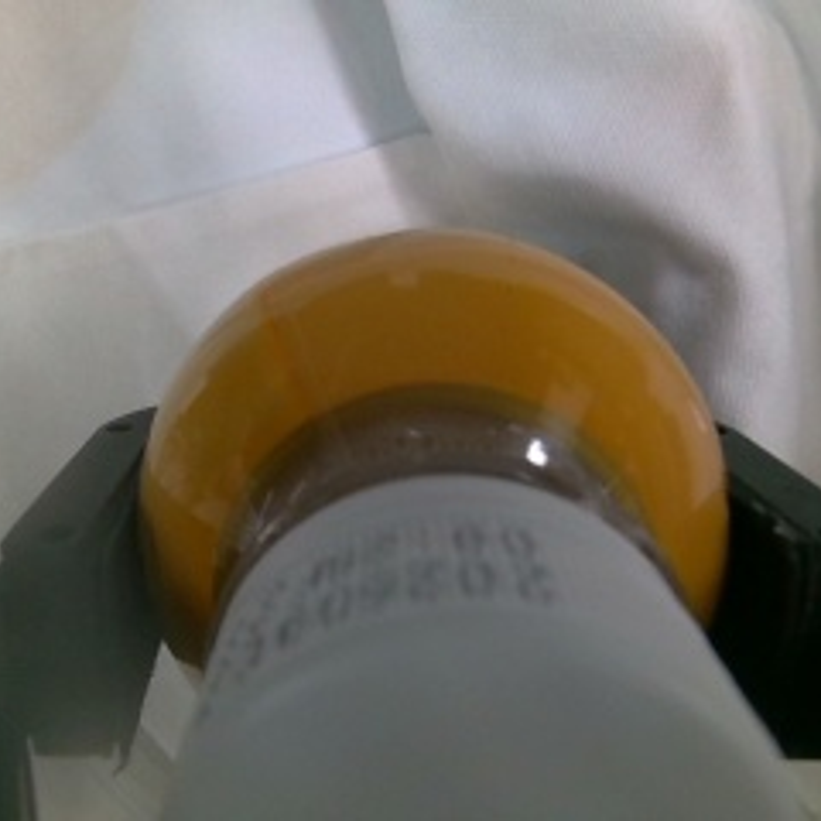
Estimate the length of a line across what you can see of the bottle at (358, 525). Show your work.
Actual span ≈ 6.3 cm
Endpoints: (148, 525), (726, 525)
Span in the image = 726 − 148 = 578 px
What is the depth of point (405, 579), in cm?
5.5
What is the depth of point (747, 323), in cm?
11.7
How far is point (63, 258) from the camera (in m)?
0.189
